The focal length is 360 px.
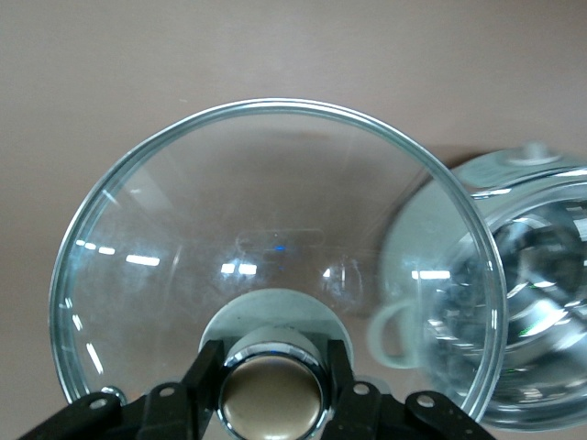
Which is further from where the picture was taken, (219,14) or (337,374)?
(219,14)

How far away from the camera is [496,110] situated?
36.6 cm

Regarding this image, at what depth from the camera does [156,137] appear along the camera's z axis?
0.608 feet

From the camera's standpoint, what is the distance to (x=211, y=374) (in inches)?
5.34

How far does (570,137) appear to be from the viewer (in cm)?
37.7

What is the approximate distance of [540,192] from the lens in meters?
0.264

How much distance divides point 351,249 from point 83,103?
0.303 metres

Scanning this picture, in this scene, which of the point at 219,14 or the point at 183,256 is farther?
the point at 219,14

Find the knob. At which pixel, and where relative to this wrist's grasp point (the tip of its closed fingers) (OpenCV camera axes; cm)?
(271, 400), offset (0.1, 0.2, -3.6)

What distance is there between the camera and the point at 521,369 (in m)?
0.360

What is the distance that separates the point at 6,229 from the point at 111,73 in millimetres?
211

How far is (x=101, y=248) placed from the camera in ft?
0.814

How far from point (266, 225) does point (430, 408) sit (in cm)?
22.7

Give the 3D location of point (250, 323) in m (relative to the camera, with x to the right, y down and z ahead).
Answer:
(-0.020, 0.043, 0.153)

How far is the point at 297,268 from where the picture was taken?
1.118 feet

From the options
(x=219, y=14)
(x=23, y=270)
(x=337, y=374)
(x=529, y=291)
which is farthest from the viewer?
(x=23, y=270)

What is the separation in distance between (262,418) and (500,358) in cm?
14.9

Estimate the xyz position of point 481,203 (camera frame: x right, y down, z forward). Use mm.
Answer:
(144, -16, 275)
